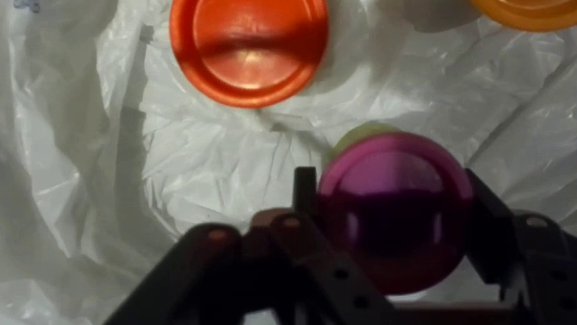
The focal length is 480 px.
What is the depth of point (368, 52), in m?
0.197
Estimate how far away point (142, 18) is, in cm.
20.3
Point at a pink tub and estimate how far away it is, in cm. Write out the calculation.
Location: (396, 213)
Edges: (339, 146), (457, 265)
Apparent span = √((457 − 339)² + (265 − 146)²) = 168 px
Physical span ≈ 5.1 cm
Distance = focal length × physical span ÷ apparent span = 480 × 5.1 ÷ 168 = 14.6 cm
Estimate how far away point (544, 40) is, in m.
0.191
